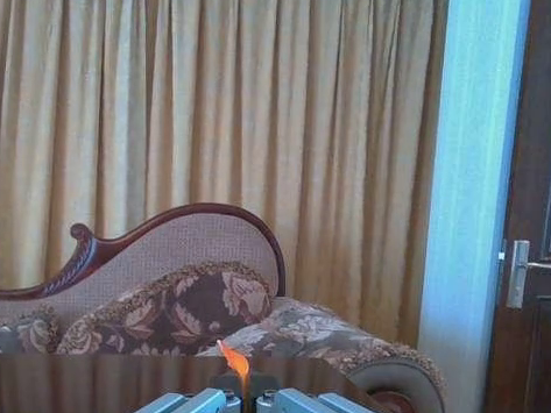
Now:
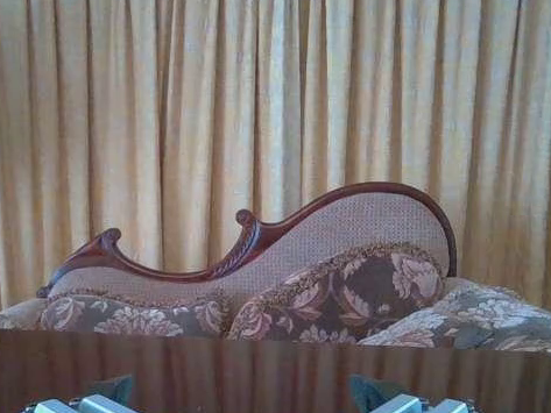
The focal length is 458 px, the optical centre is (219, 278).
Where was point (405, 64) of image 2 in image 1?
[245, 98]
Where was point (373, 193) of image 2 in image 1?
[209, 214]
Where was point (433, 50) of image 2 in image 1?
[269, 88]
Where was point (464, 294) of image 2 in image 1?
[287, 312]
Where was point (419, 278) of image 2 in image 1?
[248, 296]
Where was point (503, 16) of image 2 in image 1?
[326, 68]
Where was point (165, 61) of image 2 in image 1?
[2, 61]
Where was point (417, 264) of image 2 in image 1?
[246, 283]
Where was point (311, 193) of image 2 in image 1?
[154, 212]
